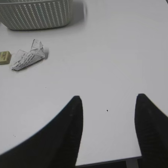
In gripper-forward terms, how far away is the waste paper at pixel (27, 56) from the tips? 29.6 cm
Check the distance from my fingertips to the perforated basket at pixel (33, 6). 39.8 cm
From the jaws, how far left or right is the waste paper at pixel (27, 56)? 17.7 cm left
